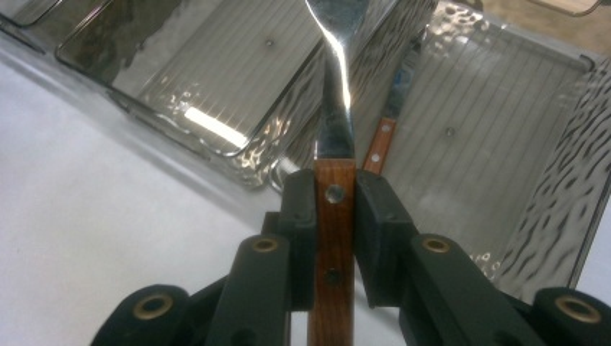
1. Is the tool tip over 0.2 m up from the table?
no
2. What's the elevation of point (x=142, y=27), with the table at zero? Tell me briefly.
Its height is 0.04 m.
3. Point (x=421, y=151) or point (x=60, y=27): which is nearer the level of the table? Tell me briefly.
It's point (x=421, y=151).
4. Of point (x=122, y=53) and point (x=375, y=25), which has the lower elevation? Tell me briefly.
Point (x=122, y=53) is lower.
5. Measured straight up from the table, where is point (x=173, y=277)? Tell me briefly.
It's 0.00 m up.
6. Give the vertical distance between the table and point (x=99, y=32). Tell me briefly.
Its height is 0.07 m.
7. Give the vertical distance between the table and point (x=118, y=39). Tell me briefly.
It's 0.05 m up.
